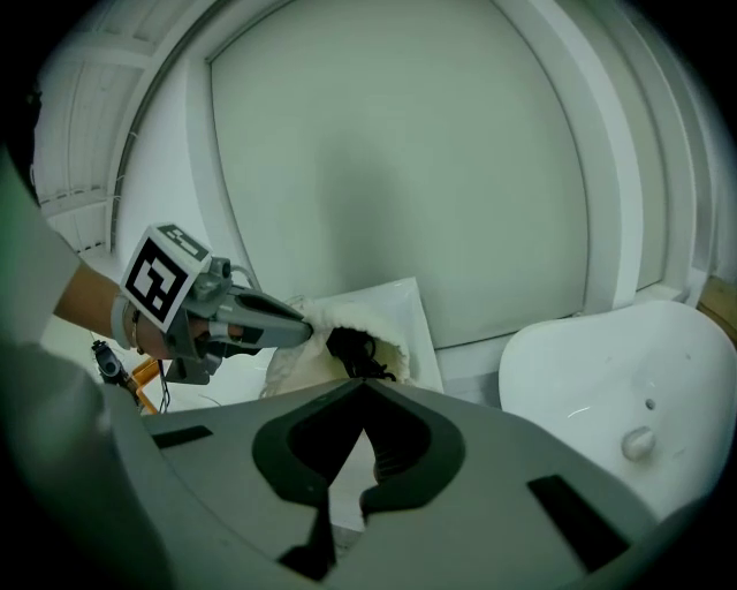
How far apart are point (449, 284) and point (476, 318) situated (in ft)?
0.675

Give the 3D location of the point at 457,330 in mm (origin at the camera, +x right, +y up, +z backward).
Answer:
(389, -163, -703)

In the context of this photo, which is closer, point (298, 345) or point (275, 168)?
point (298, 345)

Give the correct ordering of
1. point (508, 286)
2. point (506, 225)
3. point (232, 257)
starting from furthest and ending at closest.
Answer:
point (232, 257), point (508, 286), point (506, 225)

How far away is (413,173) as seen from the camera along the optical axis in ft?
1.691

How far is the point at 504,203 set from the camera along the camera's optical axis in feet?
1.601

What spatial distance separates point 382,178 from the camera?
53.9 centimetres

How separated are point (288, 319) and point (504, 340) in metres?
0.871

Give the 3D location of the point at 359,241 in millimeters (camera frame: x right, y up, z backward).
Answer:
(-33, 193, -637)

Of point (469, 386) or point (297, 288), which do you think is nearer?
point (469, 386)

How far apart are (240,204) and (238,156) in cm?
24.1

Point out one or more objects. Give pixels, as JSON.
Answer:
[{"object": "black hair dryer", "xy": [355, 350]}]

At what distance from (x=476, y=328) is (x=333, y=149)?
0.925 m

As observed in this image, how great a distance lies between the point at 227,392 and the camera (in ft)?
1.625

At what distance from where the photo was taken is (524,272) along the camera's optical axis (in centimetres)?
55.9

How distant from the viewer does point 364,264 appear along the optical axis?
0.667 m

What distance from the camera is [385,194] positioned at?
559 mm

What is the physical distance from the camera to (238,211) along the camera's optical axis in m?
0.684
